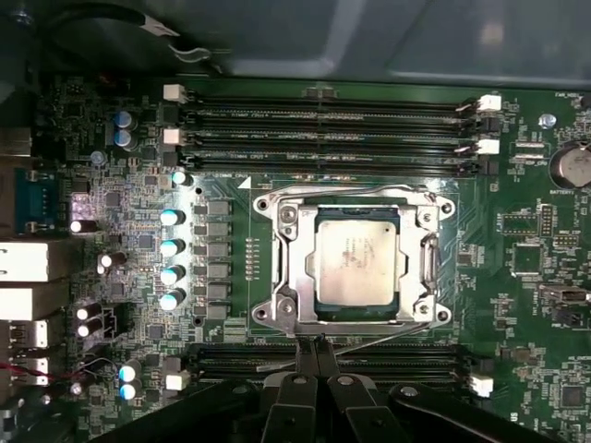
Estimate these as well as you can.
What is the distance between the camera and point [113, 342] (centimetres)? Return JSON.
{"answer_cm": 18.5}

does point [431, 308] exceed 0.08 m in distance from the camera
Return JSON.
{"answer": true}

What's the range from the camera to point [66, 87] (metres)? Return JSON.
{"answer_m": 0.179}

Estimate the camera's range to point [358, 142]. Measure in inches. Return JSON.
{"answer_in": 7.2}

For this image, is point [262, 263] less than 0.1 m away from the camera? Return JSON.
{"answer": false}

